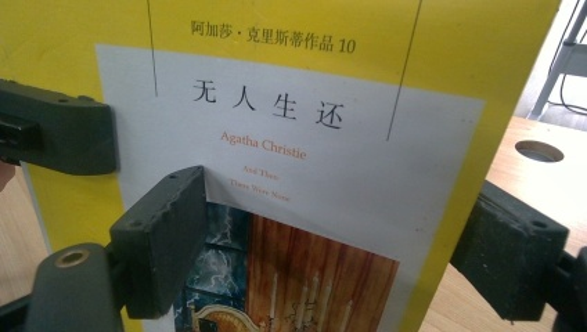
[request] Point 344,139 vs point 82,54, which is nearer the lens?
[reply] Point 344,139
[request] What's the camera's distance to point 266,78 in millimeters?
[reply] 74 millimetres
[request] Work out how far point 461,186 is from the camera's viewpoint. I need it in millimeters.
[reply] 64 millimetres
